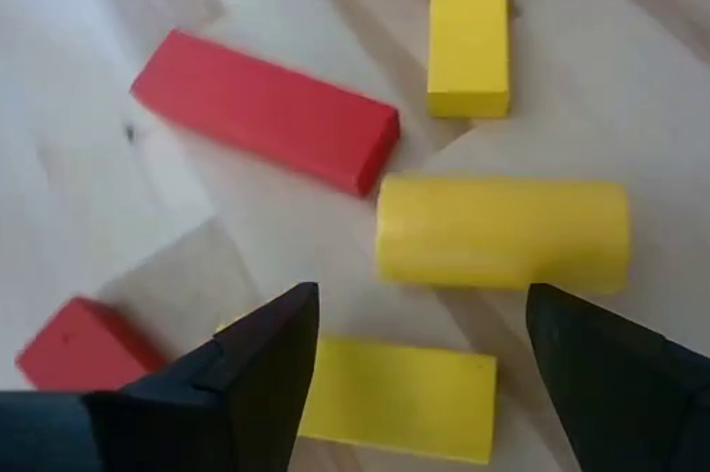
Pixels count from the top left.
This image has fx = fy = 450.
How wide does the hand have to open to take the red bar? Use cm.
3 cm
Which of the yellow cylinder and the red bar is at the front, depth-wise?
the yellow cylinder
Tell me how far it is between the red bar at column 266, row 107 and the flat yellow block at column 398, row 392. Use cm.
9 cm
